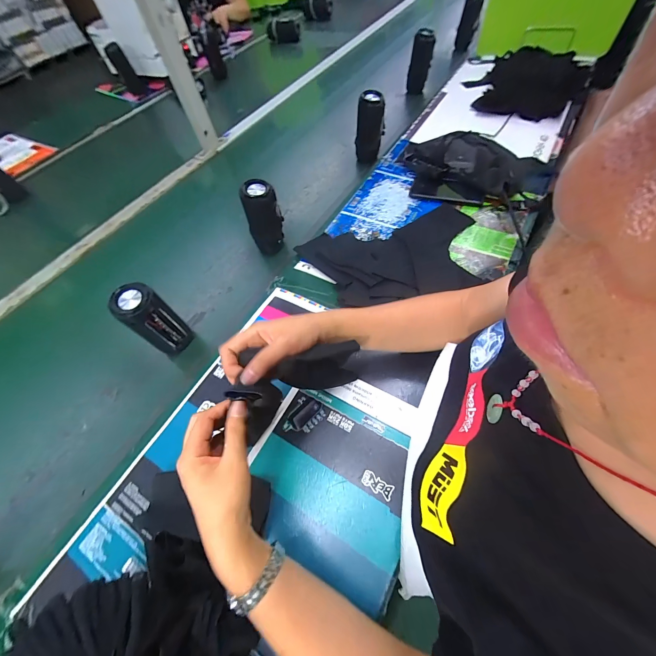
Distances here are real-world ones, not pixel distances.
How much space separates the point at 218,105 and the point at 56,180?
0.61 m

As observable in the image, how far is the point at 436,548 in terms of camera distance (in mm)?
217

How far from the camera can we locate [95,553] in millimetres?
370

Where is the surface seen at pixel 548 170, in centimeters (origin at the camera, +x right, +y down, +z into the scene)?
(48.7, -34.8, 64.2)

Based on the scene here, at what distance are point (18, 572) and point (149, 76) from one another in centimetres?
147.5

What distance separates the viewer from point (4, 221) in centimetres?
81.1

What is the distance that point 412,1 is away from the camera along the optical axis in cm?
125.9

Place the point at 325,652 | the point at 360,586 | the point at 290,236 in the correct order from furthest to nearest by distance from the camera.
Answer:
the point at 290,236, the point at 360,586, the point at 325,652

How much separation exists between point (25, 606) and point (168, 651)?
0.753ft

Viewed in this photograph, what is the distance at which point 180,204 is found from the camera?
81.7cm

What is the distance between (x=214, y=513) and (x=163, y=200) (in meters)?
0.83

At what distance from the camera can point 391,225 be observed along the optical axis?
24.71 inches

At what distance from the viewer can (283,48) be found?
1.25 meters

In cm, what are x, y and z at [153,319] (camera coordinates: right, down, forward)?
(-26.8, -1.3, 44.5)

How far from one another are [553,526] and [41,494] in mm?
618

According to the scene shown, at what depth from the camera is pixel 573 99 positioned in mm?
740

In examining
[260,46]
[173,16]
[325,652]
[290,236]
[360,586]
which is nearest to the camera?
[325,652]

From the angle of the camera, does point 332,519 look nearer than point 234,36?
Yes

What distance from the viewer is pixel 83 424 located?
0.47m

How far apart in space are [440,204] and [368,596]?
67.9cm

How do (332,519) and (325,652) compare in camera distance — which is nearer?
(325,652)

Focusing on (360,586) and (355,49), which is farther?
(355,49)

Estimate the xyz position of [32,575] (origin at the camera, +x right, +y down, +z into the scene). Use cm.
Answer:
(-37.2, 31.1, 36.5)
